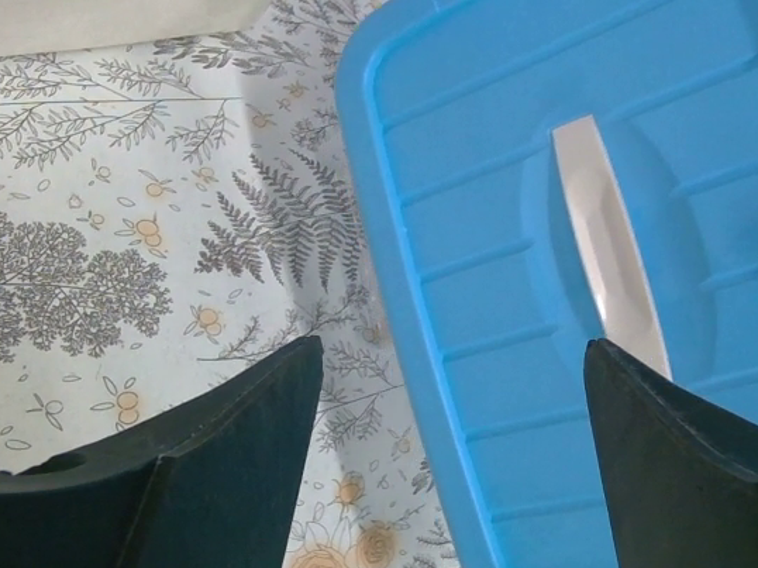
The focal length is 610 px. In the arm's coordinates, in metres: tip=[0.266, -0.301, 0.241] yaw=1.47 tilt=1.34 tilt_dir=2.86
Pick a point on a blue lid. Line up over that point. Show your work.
Blue lid: pixel (686, 34)
Where the gripper would land: (182, 444)
Gap right in the picture ≈ 0.110 m
Gap up in the picture ≈ 0.156 m
Picture right, in the arm's axes = (cos(yaw), sin(yaw)) = (cos(1.47), sin(1.47)) = (0.101, 0.995)
Picture up, in the arm's axes = (-sin(yaw), cos(yaw)) = (-0.995, 0.101)
Move = gap right × picture right + gap up × picture up = 0.110 × (0.101, 0.995) + 0.156 × (-0.995, 0.101) = (-0.144, 0.125) m
Goal = tip + move = (0.266, -0.301) + (-0.144, 0.125) = (0.122, -0.176) m
Distance to move = √((-0.144)² + 0.125²) = 0.191 m
Lined up before the move (within 0.02 m)? 0.191 ≥ 0.02, so no
